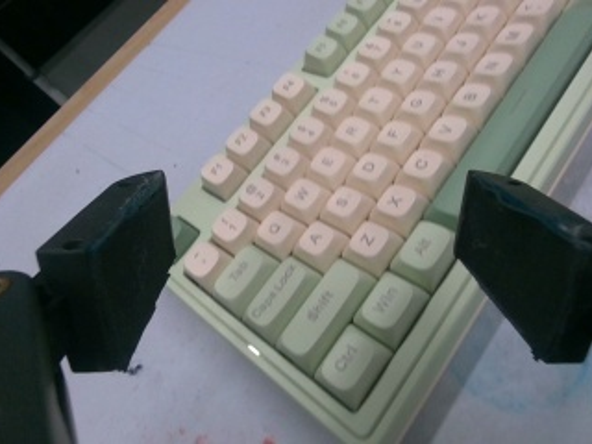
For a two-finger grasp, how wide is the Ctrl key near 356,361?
About 17 mm, judging by the image.
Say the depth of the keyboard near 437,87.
It's 176 mm away.
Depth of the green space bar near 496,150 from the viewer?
The green space bar near 496,150 sits about 150 mm away.
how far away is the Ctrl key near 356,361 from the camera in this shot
I'd estimate 129 mm.
